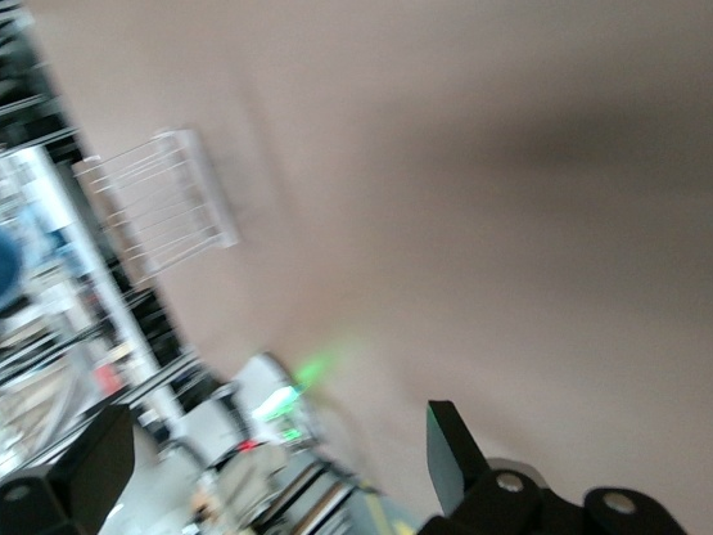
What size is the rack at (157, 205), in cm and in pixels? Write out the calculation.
Physical size ≈ 22.9 cm
Edges: (133, 148), (185, 257)
Size in the image = √((185 − 133)² + (257 − 148)²) = 121 px
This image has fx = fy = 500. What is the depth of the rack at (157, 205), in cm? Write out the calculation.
Distance = focal length × physical size / size in the image = 500 × 22.9 / 121 = 94.6 cm
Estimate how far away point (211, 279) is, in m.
1.142
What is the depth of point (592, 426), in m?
0.464
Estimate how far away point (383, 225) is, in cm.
57.0
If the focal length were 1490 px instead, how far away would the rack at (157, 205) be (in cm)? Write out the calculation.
Distance = focal length × physical size / size in the image = 1490 × 22.9 / 121 = 282.0 cm
